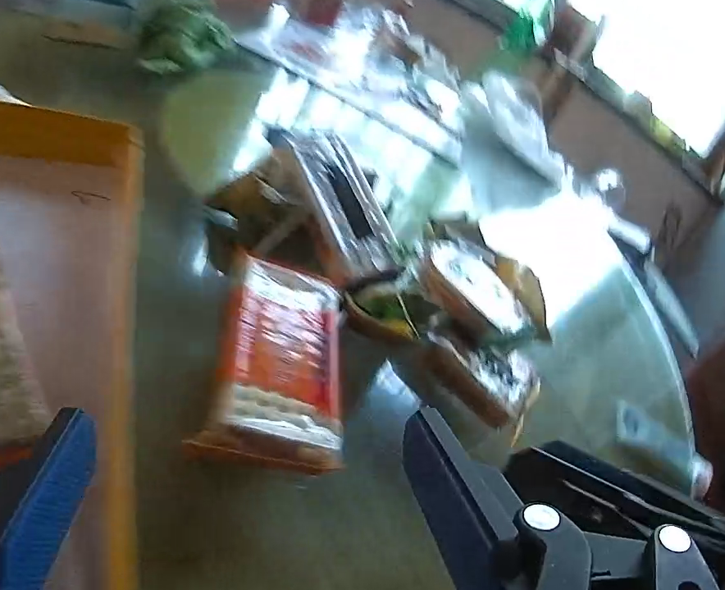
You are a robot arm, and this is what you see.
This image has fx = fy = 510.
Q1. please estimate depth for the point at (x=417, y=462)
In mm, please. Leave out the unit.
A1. 106

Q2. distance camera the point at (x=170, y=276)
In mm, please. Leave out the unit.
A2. 289

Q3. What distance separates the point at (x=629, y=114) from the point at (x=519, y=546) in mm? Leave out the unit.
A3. 1761

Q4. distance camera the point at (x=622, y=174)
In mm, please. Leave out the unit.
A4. 1577

